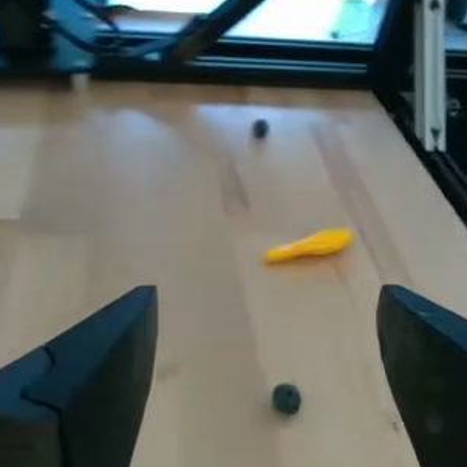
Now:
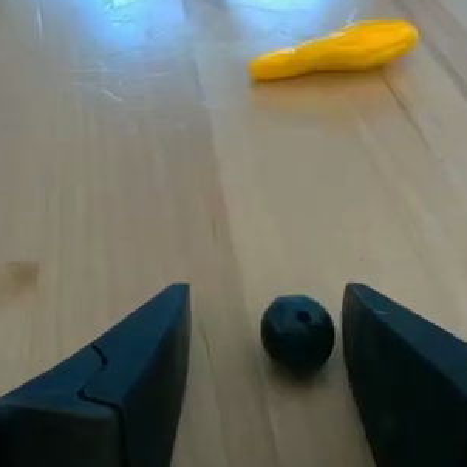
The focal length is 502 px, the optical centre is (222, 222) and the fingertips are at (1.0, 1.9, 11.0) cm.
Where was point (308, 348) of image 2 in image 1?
[291, 405]
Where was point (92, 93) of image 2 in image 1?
[187, 262]
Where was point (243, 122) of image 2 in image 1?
[262, 288]
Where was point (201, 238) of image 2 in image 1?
[244, 351]
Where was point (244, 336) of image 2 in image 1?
[262, 400]
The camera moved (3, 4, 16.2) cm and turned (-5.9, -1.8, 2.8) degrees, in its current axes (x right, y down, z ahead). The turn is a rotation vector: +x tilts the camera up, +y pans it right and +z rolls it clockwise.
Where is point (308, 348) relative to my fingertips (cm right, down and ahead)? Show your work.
Same point in image 1: (291, 405)
Lens distortion: small
Without the rotation = (291, 405) rotated by (5.9, 1.8, -2.8) degrees = (312, 345)
Shift in x = 312 - 308 = 4 px, too small to triangulate
Depth by eye ≈ 10.0 cm
Right of the camera = (x - centre x) * depth / focal length = (308 - 222) * 10.0 / 502 = 1.7 cm
Down from the camera = (y - centre y) * depth / focal length = (348 - 222) * 10.0 / 502 = 2.5 cm
Offset = (right, down, depth) - fingertips = (1.7, 2.5, 10.0) - (1.0, 1.9, 11.0) = (0.7, 0.6, -1.0) cm
Between the fingers? yes
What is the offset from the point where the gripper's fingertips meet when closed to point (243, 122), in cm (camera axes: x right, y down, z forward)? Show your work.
Same point in image 1: (262, 288)
Lens distortion: small
Without the rotation = (262, 288) rotated by (5.9, 1.8, -2.8) degrees = (279, 234)
Shift in y = 234 - 122 = 112 px
Pixels from centre = 234 - 222 = 12 px
Depth = (focal length * move down - pixels from centre * move ahead) / shift = (502 * 4 - 12 * 16.2) / 112 = (2008 - 194.4) / 112 = 1813.6 / 112 = 16.2 cm
Right of the camera = (x - centre x) * depth / focal length = (243 - 222) * 16.2 / 502 = 0.7 cm
Down from the camera = (y - centre y) * depth / focal length = (122 - 222) * 16.2 / 502 = -3.2 cm
Offset = (right, down, depth) - fingertips = (0.7, -3.2, 16.2) - (1.0, 1.9, 11.0) = (-0.3, -5.1, 5.2) cm
Between the fingers? no
